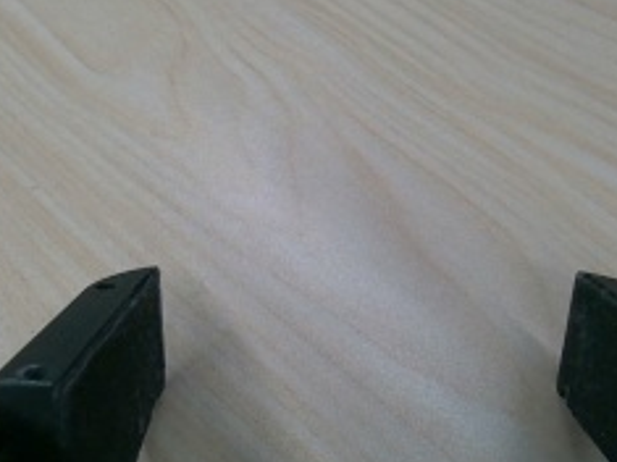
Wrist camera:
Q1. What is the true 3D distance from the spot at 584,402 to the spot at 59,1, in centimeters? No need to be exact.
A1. About 16 centimeters

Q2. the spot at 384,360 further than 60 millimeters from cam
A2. Yes

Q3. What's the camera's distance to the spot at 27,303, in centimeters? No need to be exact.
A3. About 11 centimeters

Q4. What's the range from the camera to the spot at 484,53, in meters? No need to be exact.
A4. About 0.15 meters

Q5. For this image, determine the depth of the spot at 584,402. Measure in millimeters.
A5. About 91 millimeters

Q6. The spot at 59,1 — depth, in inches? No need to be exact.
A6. About 6 inches

